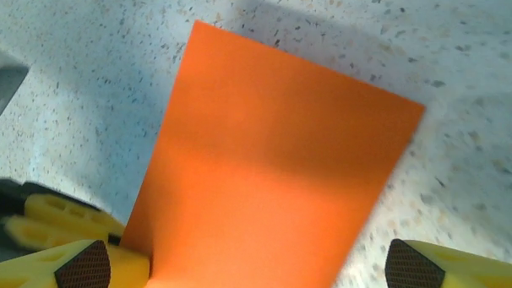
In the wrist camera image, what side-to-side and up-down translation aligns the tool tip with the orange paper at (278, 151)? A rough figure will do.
Right 12 mm; up 8 mm
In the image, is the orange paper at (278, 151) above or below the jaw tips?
Above
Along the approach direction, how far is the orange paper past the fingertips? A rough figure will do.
~46 mm
